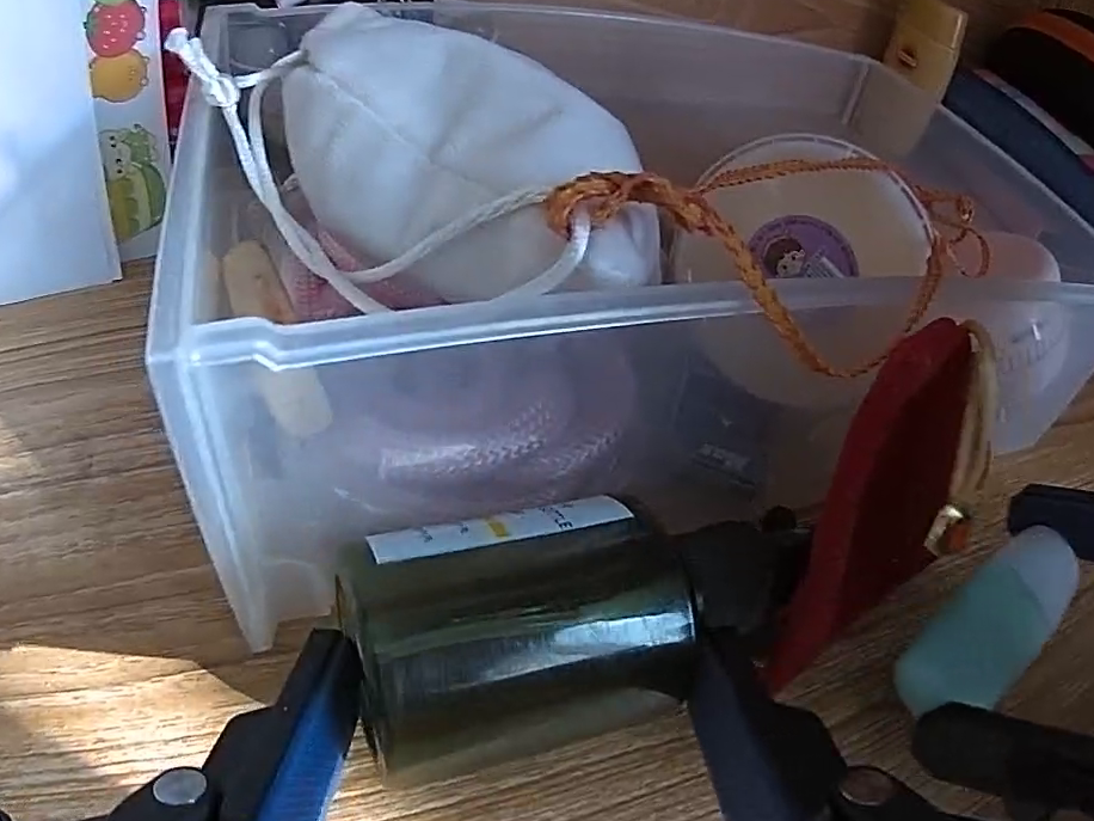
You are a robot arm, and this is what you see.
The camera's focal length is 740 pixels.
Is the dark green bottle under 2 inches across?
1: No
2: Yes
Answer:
2: Yes
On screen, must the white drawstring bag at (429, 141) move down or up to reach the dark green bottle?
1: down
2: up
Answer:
1: down
